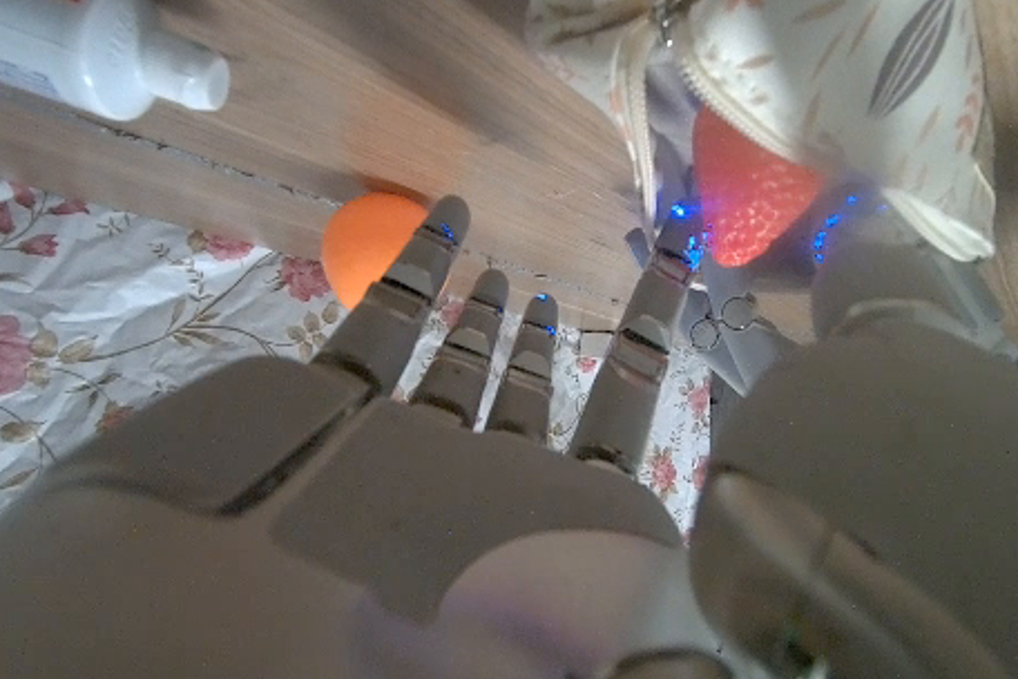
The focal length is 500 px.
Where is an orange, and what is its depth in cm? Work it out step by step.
Pixel: (373, 222)
Opposite edges: (331, 282), (394, 196)
Size in pixels = √((394 − 331)² + (282 − 196)²) = 107 px
Physical size ≈ 5.8 cm
Depth = focal length × physical size / size in pixels = 500 × 5.8 / 107 = 27.1 cm
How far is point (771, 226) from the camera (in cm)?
12.5
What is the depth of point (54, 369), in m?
0.435
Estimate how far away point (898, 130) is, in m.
0.104
